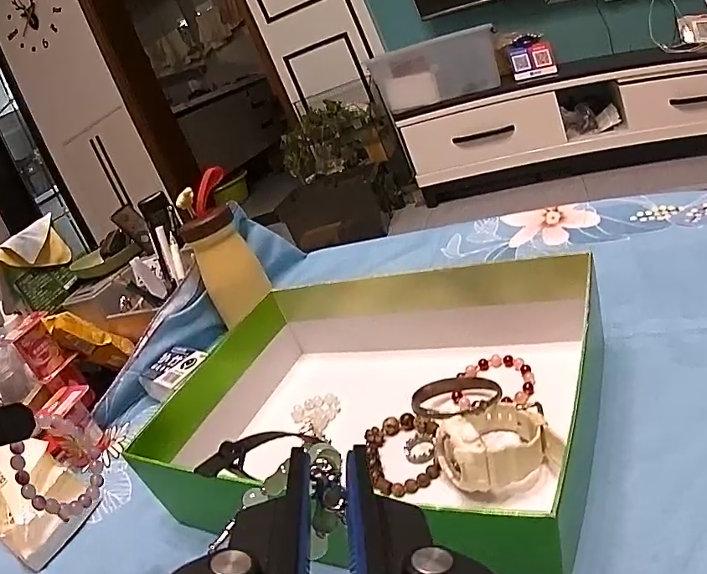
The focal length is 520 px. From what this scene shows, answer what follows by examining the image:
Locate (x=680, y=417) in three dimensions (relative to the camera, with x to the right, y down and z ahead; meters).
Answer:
(0.196, 0.073, 0.256)

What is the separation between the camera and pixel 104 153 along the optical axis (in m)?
2.730

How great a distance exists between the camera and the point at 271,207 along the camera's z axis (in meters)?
3.053

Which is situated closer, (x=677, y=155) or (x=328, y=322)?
(x=328, y=322)

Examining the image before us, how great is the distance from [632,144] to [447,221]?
76.8 centimetres

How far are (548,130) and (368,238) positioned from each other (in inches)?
31.23

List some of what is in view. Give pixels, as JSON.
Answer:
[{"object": "green bead bracelet", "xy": [318, 485]}]

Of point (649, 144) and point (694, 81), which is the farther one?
point (649, 144)

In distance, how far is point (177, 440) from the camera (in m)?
0.347

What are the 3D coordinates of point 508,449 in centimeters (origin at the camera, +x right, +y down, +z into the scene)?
(8.1, 8.4, 25.1)

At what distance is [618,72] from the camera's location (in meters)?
1.521

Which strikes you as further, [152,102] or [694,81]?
[152,102]

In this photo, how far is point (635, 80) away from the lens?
4.963ft

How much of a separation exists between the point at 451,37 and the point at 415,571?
1.876 m

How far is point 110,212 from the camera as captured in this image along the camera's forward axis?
2.955m

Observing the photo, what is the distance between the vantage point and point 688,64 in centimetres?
140.4

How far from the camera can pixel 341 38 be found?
2046mm

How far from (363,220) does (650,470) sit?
1745 mm
